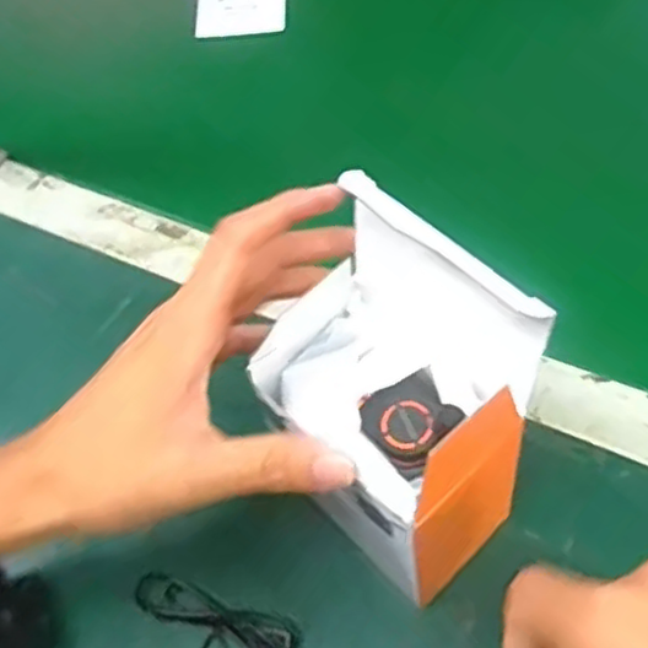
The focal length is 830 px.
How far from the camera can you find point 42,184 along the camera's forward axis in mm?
571

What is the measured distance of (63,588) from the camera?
15.81 inches

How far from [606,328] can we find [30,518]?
0.41m

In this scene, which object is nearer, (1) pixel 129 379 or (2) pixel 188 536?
(1) pixel 129 379

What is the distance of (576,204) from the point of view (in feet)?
1.95

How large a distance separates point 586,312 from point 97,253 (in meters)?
0.34

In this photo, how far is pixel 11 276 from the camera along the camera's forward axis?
52.9 centimetres

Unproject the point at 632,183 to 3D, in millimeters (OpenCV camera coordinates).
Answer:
(224, -102, 583)

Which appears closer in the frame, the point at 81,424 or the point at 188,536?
the point at 81,424

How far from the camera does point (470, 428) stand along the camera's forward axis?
0.29m

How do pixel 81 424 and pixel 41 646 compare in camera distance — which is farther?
pixel 41 646

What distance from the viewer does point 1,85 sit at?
0.88 meters

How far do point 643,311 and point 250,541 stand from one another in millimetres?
329

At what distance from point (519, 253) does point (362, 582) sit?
294 millimetres

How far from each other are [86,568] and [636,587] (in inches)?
10.10

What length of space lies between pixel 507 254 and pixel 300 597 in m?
0.31

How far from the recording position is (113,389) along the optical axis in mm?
337

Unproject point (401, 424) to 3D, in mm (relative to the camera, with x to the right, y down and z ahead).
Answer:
(32, 39, 338)

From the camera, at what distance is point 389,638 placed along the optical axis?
1.275 ft

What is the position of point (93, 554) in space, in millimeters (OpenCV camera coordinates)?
(-106, 106, 409)

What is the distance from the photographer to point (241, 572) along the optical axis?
1.355ft
